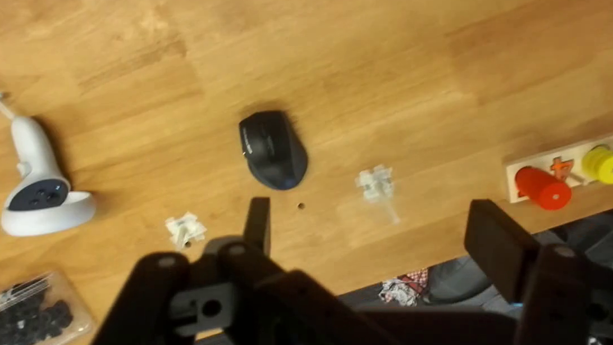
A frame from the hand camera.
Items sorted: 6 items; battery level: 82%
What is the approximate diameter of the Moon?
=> About 3,474 kilometres
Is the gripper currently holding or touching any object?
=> No, the gripper does not appear to be holding or touching anything.
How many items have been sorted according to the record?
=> 6 items
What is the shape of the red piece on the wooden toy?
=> Cylindrical
How far into the scene is the mouse @ column 273, row 150, counting from the camera in meters? Return JSON.
=> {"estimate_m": 0.464}
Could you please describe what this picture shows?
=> The picture shows a wooden table seen from above with a black computer mouse, a white handheld controller, a container of small black parts, small piles of pale pieces and a wooden toy with coloured pegs, with dark gripper fingers at the lower edge.
